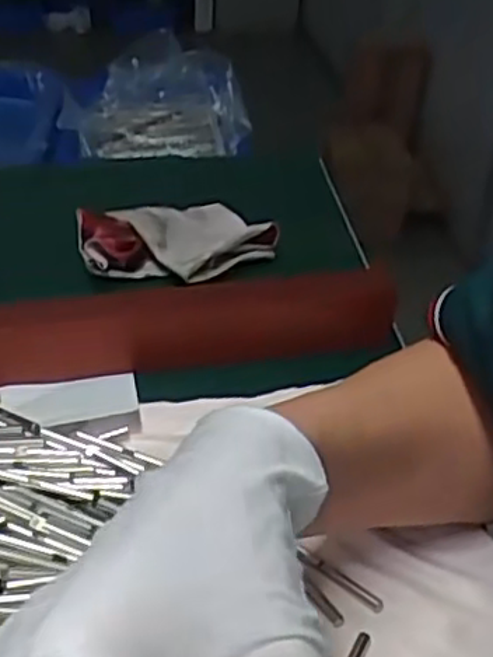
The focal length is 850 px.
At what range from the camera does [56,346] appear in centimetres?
44.0

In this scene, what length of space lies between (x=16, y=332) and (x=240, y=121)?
3.140 ft

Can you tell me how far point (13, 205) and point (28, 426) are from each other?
267mm

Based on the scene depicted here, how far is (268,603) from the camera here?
8.35 inches

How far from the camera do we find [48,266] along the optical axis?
0.641m

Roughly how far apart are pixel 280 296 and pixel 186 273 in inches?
3.29

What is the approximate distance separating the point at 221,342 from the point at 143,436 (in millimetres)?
81

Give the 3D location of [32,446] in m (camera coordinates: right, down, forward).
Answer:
(-0.098, 0.054, 0.384)

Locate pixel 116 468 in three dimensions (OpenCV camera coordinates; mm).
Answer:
(-59, 63, 381)

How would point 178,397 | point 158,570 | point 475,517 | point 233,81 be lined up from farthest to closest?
point 233,81 → point 178,397 → point 475,517 → point 158,570

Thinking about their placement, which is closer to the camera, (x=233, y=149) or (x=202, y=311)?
(x=202, y=311)

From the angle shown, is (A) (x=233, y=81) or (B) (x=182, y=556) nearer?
(B) (x=182, y=556)

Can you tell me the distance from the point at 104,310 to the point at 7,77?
125.1cm

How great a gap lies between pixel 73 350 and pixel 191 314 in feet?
0.214

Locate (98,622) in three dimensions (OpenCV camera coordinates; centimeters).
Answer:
(-3.6, 7.1, 20.3)

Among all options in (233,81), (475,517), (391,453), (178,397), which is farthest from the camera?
(233,81)

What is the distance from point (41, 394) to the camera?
441 mm

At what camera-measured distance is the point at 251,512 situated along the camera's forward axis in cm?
23.0

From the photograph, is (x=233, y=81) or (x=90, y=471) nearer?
(x=90, y=471)

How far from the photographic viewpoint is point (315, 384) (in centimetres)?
45.0

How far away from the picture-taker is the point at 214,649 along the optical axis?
0.668 ft

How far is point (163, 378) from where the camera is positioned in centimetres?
45.8

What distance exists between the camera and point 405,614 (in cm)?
33.3
